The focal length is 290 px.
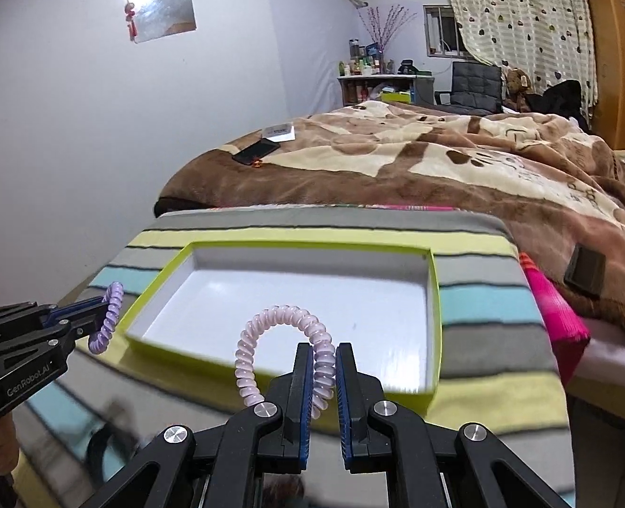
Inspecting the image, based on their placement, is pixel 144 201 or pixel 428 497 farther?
pixel 144 201

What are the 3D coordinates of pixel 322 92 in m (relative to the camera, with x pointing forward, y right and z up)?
(2.200, 0.074, 1.377)

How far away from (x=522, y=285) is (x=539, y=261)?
0.619ft

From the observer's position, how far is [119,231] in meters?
1.34

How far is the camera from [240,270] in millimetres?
328

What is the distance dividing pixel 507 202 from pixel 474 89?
79.15 inches

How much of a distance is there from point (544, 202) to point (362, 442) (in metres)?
0.67

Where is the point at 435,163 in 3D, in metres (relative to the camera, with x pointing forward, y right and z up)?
(0.708, 0.327, 0.248)

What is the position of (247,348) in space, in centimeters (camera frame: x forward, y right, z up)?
(13.1, -3.1, -4.5)

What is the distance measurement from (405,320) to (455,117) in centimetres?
117.7

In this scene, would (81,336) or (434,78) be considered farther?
(434,78)

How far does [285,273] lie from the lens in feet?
1.02

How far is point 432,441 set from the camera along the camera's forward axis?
2.42 inches

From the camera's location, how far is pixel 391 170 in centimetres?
69.5

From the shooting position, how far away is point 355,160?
2.549 ft

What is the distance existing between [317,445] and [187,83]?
1.78 meters

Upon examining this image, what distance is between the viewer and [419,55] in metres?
2.07

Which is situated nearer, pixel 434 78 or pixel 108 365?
pixel 108 365

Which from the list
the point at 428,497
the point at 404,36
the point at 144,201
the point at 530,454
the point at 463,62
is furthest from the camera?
the point at 404,36

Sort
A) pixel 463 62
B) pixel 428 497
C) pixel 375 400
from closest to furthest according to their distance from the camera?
pixel 428 497
pixel 375 400
pixel 463 62

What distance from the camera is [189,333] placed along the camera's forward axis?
25.6 cm

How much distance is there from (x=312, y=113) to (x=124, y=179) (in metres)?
1.54

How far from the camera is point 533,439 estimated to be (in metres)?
0.12
